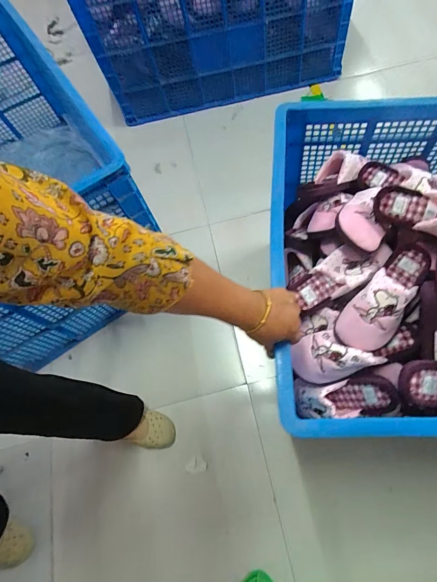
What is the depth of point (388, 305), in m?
0.590
